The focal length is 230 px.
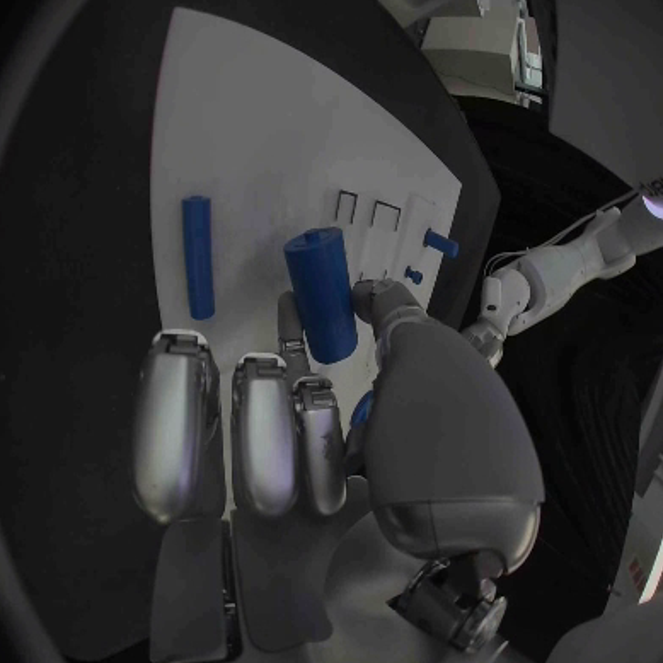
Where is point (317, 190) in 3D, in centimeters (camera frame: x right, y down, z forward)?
(-1.0, -7.9, 14.9)

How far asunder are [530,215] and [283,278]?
4.325 ft

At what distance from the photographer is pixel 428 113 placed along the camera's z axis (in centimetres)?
19.1

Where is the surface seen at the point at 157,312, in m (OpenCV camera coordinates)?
(-0.098, -0.010, 0.109)

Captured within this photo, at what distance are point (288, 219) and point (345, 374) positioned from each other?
0.542 feet

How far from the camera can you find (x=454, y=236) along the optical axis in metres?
0.35

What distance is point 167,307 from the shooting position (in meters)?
0.11

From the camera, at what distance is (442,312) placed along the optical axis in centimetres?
45.9

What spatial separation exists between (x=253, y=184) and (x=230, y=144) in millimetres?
23

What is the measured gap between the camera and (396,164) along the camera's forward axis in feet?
0.62

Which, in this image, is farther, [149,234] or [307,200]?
[307,200]

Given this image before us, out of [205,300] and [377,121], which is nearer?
[205,300]

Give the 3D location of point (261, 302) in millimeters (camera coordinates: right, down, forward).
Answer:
(-48, -16, 155)

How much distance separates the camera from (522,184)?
83.2 centimetres

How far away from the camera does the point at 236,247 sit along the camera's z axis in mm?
127

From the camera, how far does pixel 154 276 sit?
4.00 inches

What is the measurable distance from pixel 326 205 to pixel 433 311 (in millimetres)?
327

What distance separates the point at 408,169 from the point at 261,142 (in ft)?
0.51

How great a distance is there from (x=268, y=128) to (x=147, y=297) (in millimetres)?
100

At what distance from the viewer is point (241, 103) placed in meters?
0.09

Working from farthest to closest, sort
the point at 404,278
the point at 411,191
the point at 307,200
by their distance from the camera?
the point at 404,278
the point at 411,191
the point at 307,200

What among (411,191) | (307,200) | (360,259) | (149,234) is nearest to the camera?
(149,234)

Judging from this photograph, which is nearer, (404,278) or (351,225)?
(351,225)
